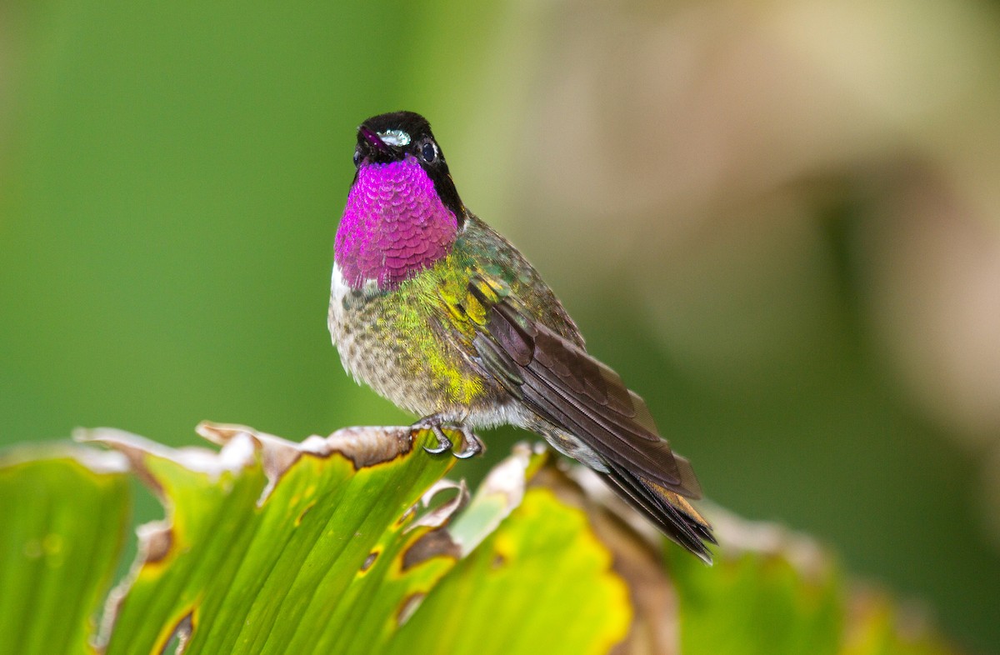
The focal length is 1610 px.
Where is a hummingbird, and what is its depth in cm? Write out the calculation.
Location: (483, 331)
Opposite edges: (351, 187), (707, 559)
Apparent span = sqrt((707 - 351)**2 + (559 - 187)**2) = 515 px
True span ~ 8.4 cm
Depth = focal length * true span / apparent span = 1610 * 8.4 / 515 = 26.3 cm
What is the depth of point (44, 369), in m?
0.318
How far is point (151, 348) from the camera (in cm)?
32.6
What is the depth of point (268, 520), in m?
0.199
